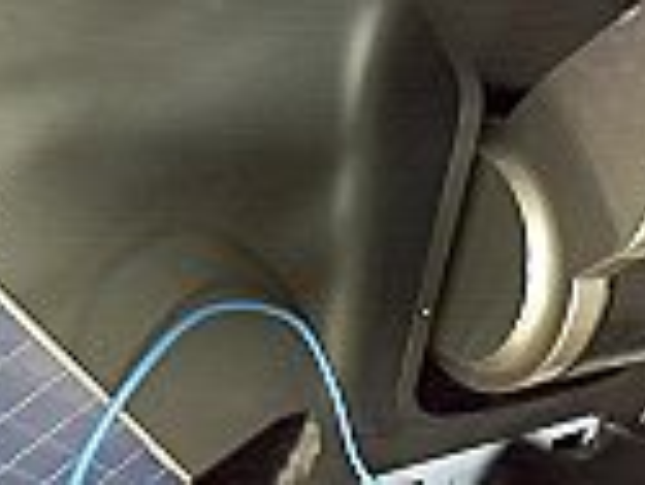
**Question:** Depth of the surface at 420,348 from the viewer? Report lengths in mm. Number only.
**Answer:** 222

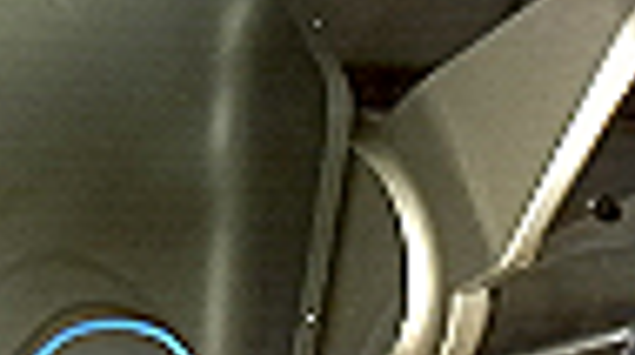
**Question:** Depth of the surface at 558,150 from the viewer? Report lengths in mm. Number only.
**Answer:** 196

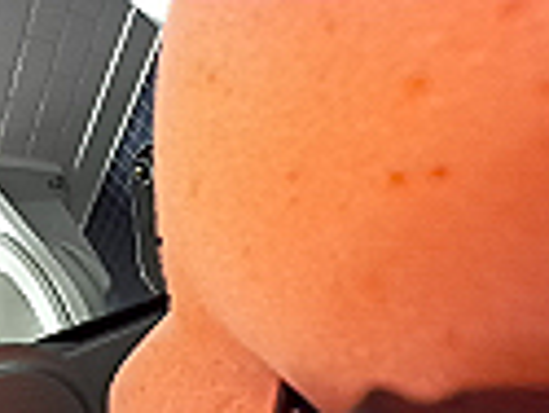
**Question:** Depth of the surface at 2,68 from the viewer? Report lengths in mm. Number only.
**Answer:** 958

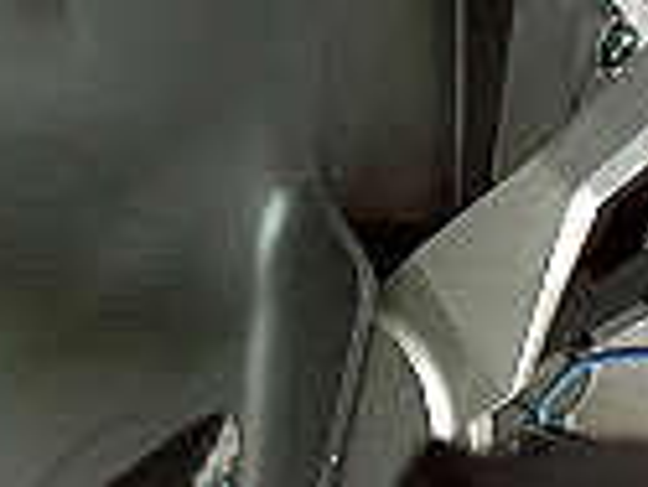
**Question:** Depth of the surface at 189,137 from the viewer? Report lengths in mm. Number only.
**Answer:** 190

